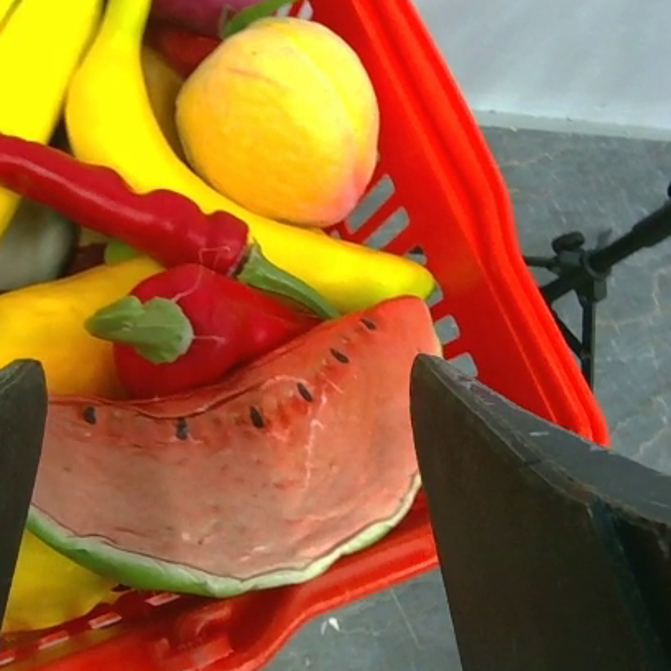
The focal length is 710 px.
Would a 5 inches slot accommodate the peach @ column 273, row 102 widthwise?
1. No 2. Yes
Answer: 2
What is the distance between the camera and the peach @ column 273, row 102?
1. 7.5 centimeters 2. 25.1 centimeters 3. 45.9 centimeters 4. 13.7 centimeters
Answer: 2
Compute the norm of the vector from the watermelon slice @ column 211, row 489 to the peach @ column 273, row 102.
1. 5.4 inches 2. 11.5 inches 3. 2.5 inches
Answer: 1
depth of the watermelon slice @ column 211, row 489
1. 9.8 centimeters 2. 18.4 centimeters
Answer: 2
